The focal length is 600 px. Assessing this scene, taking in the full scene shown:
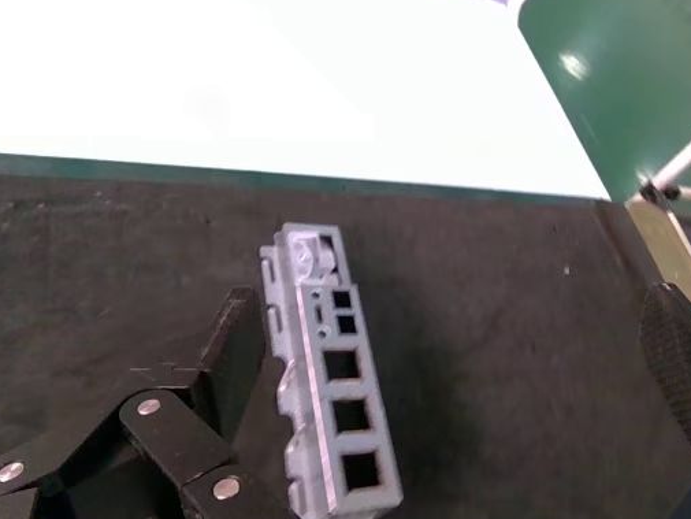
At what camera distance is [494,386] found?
31.4cm

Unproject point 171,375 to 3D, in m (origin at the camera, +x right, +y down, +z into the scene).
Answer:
(-0.034, 0.023, 0.121)

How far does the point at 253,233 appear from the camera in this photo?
12.38 inches

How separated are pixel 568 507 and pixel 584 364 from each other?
0.085 m

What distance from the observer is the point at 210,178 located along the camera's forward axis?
1.080 feet

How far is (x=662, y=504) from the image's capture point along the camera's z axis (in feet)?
1.024

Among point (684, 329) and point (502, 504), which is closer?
point (684, 329)

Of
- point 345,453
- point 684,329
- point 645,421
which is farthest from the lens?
point 645,421

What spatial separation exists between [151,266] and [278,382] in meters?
0.079

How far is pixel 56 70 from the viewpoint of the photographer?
1.129 ft

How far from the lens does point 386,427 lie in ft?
0.839

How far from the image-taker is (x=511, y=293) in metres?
0.350

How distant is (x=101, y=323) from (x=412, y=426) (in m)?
0.147

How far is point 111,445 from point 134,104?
0.937ft

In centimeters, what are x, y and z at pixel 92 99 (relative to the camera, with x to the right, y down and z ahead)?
(-13.7, -8.7, 34.5)

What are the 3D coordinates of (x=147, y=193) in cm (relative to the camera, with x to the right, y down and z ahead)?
(-9.6, -3.2, 30.5)

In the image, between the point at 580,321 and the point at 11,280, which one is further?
the point at 580,321

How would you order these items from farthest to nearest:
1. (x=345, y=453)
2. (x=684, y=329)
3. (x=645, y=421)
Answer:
(x=645, y=421) → (x=345, y=453) → (x=684, y=329)

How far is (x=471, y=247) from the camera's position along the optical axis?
359 mm

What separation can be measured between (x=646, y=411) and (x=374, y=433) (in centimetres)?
19.2

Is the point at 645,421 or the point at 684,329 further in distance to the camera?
the point at 645,421

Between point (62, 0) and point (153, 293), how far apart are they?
211mm

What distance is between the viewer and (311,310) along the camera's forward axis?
0.276 meters
